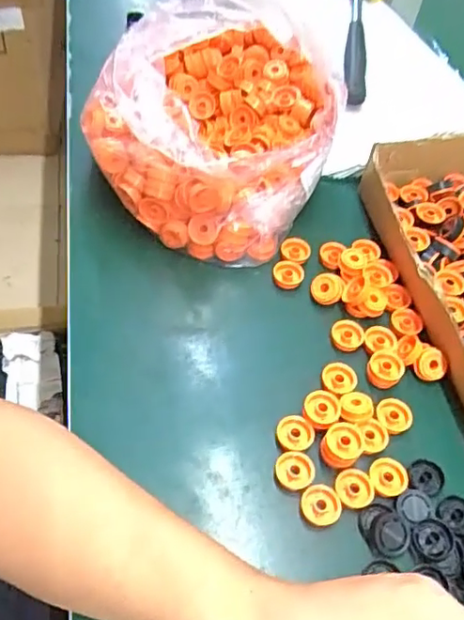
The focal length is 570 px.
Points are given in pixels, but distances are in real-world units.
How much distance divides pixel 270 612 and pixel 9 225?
152.5 centimetres

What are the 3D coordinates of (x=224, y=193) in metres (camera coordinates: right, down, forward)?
(-0.006, -0.092, 0.456)

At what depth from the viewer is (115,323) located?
0.469 meters

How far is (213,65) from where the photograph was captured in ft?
1.882

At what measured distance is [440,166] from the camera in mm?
563

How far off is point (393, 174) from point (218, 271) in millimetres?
205

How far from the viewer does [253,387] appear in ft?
1.410

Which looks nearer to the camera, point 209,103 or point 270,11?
point 270,11

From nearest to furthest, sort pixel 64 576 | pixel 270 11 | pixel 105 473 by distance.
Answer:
pixel 64 576, pixel 105 473, pixel 270 11

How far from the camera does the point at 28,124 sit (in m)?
1.680

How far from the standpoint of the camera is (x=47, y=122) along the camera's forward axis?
167.1 centimetres

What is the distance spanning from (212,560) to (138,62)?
0.354m

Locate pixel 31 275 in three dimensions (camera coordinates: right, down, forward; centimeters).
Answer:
(-53.0, -9.0, 152.0)

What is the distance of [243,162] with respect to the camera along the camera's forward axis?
461 mm

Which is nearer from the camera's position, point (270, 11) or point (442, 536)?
point (442, 536)

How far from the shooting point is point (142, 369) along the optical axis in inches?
17.04

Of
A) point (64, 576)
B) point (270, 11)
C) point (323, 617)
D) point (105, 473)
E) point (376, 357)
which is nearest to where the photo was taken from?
point (323, 617)

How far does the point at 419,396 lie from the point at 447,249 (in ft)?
0.446

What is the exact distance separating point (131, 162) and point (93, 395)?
0.616ft

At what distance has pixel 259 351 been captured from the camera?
0.450m

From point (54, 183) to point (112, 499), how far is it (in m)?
1.538

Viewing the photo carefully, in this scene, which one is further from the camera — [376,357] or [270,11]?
[270,11]

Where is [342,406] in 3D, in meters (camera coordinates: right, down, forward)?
(0.080, 0.070, 0.411)
